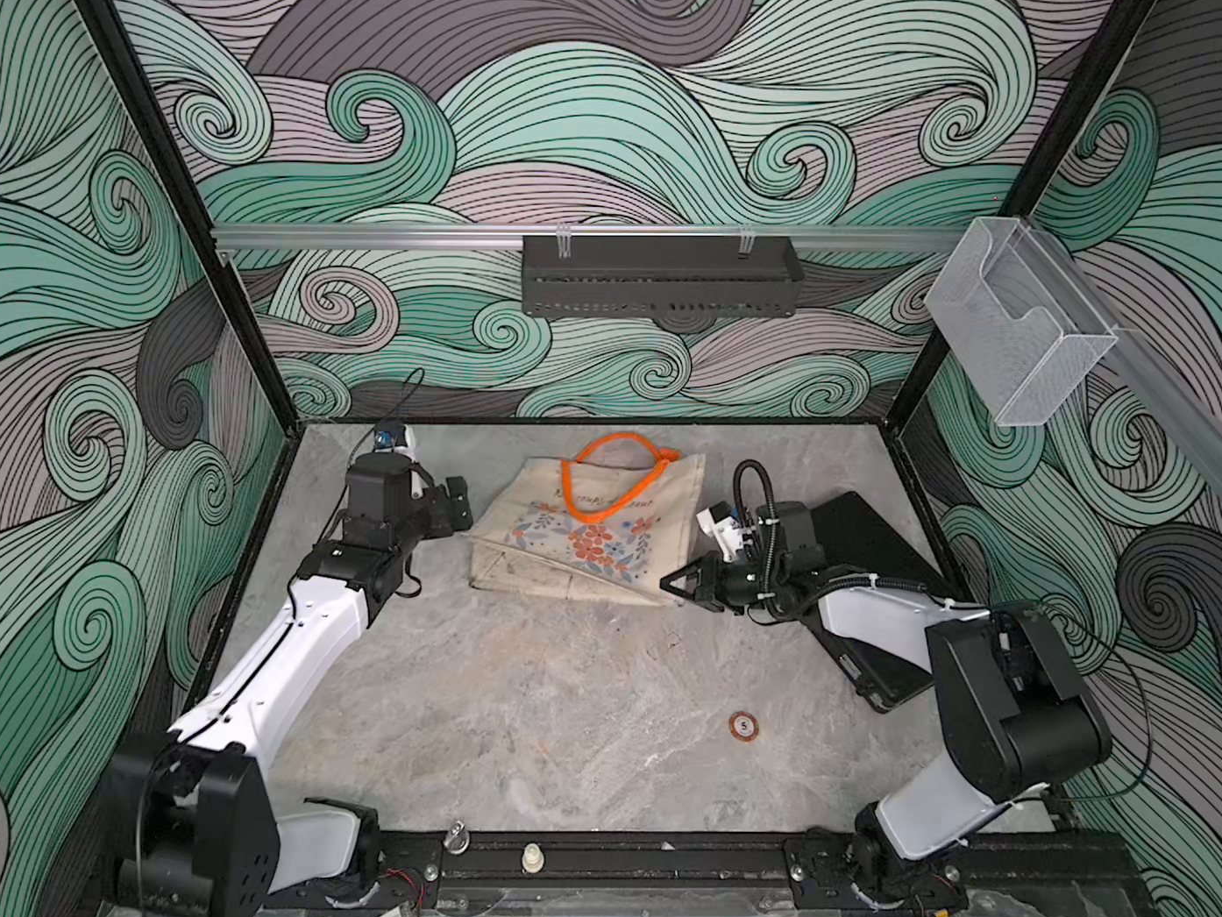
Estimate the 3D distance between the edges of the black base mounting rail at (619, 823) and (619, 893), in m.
0.072
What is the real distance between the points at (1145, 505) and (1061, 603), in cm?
18.7
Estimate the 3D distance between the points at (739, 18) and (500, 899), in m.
1.082
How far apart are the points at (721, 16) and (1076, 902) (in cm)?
111.9
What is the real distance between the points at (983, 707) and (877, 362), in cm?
86.0
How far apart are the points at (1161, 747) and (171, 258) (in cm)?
140.8
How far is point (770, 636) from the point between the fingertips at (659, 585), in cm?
19.8
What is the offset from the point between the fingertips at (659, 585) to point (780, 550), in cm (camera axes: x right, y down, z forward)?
12.0, -6.7, -15.3
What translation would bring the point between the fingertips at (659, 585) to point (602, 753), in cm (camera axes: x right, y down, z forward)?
-8.5, 21.2, -6.2
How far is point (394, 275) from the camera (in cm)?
104.8
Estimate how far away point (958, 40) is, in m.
0.785
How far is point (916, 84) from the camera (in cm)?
83.4
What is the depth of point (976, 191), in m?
0.934
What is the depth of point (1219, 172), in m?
0.668
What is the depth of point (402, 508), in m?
0.661
